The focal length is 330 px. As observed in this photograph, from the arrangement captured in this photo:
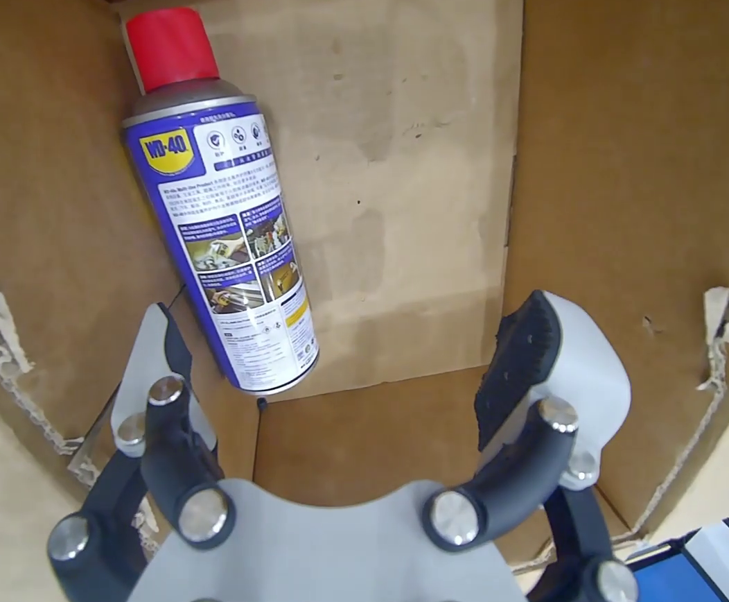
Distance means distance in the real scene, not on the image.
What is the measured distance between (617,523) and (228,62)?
0.337 metres

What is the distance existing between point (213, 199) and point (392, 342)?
0.182 m

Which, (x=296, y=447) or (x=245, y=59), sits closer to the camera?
(x=245, y=59)

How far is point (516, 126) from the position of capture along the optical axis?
206 mm

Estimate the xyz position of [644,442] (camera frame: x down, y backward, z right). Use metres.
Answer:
(0.071, -0.167, 0.141)

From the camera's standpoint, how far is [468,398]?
0.914ft

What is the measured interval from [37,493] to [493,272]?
0.894ft

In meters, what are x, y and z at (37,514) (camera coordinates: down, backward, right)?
(0.066, -0.089, -0.100)

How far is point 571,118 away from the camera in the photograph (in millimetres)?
165

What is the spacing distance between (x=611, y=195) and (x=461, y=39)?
11.7 cm

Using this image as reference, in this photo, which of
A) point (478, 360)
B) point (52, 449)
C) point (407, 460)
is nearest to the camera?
point (52, 449)

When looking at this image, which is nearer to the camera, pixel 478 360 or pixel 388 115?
pixel 388 115

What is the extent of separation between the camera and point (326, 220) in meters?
0.216

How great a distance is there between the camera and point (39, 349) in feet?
0.271

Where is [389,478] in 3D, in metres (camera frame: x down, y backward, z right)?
(0.121, -0.228, 0.016)

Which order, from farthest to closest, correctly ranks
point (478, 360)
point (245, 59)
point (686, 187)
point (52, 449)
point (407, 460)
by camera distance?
point (478, 360) > point (407, 460) > point (245, 59) > point (686, 187) > point (52, 449)

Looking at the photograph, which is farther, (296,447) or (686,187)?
(296,447)

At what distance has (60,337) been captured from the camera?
91mm

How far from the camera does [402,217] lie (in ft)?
0.738

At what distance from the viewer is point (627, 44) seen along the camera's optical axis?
0.410 ft

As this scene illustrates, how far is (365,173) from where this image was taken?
0.205m

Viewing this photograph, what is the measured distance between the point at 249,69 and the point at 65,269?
5.41 inches

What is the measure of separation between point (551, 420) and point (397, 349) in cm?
21.1
